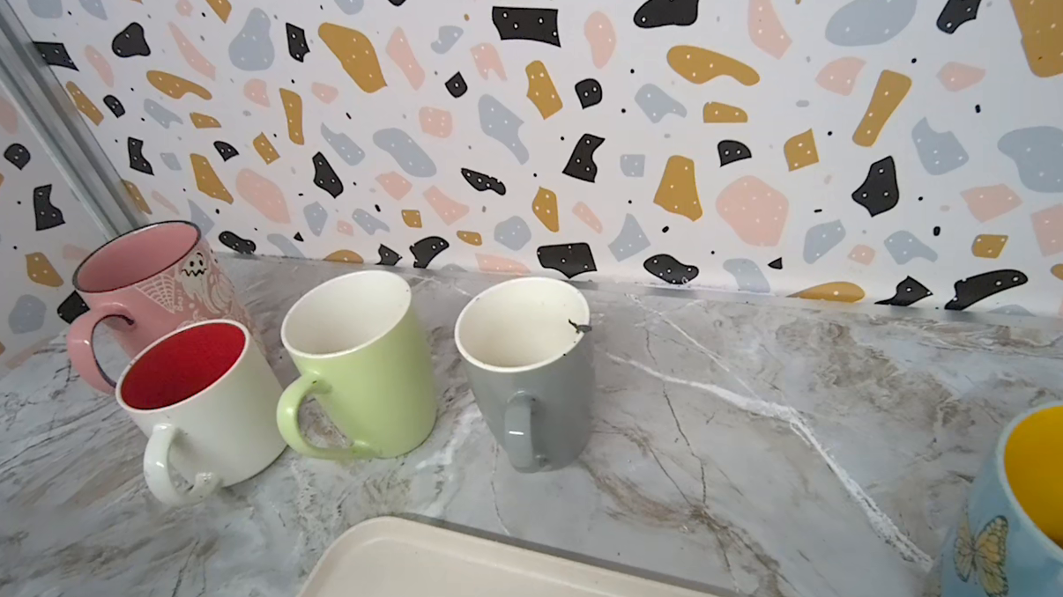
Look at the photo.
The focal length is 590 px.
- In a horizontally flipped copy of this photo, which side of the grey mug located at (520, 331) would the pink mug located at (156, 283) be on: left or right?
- right
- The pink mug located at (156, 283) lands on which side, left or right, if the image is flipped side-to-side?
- right
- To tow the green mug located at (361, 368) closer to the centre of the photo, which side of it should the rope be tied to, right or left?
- right
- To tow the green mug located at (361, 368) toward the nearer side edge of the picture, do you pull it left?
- yes
